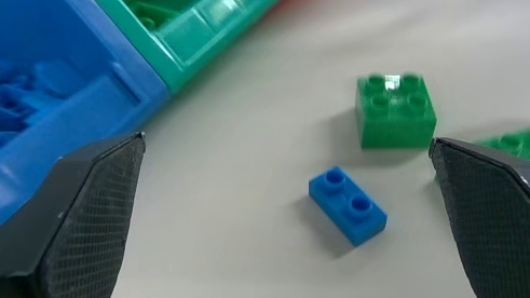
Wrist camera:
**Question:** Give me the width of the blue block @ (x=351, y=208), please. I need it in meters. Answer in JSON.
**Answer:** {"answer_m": 0.016}

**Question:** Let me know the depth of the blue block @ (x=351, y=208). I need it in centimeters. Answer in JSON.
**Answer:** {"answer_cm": 16.2}

